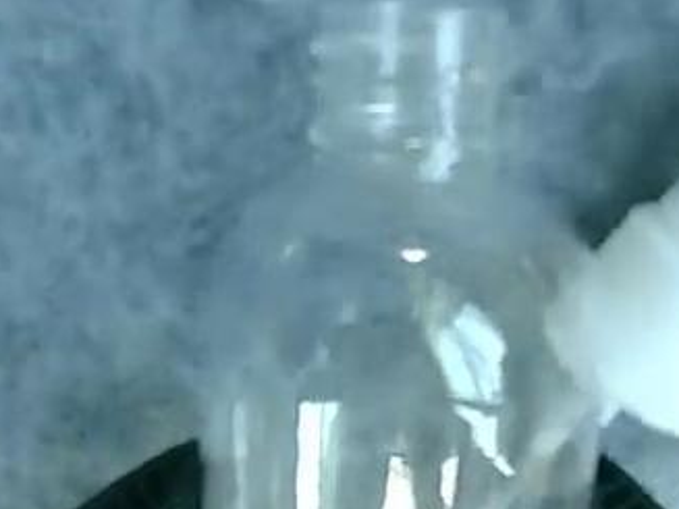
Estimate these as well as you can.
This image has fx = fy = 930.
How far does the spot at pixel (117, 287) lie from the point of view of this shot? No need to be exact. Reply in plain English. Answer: Along the camera's viewing axis, the spot at pixel (117, 287) is 117 mm out.
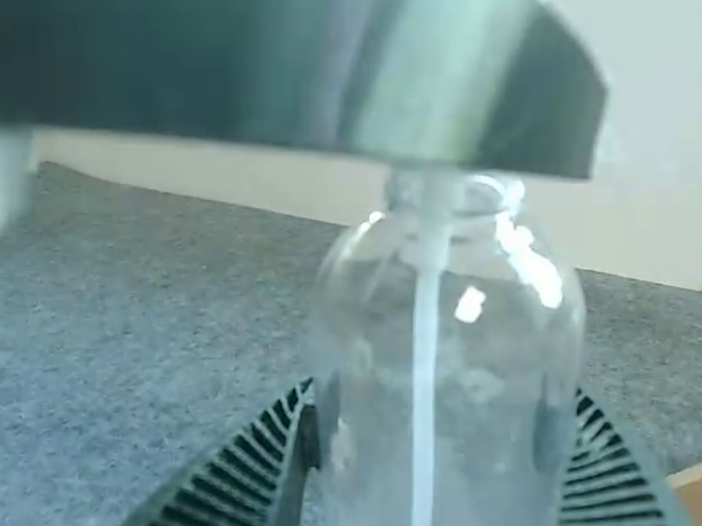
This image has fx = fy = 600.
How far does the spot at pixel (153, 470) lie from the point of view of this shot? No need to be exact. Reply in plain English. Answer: Along the camera's viewing axis, the spot at pixel (153, 470) is 302 mm out.
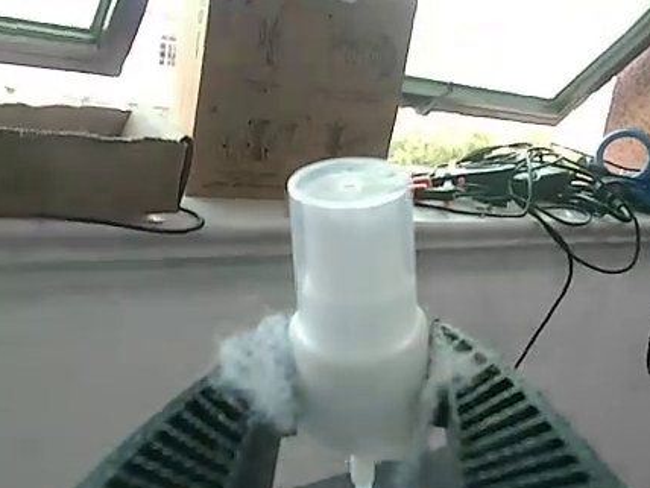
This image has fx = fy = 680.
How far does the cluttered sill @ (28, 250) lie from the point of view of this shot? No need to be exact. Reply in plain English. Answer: Along the camera's viewing axis, the cluttered sill @ (28, 250) is 443 mm out.
